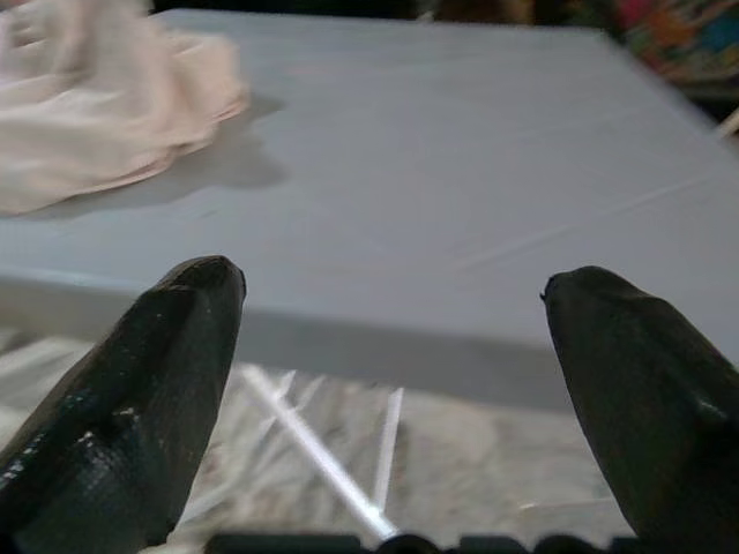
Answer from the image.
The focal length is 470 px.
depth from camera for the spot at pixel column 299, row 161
32.5 centimetres
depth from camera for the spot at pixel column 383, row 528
69.8 centimetres
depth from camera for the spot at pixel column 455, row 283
21.5 centimetres
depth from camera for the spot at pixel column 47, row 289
22.1 centimetres
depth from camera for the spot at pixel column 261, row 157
33.0 centimetres
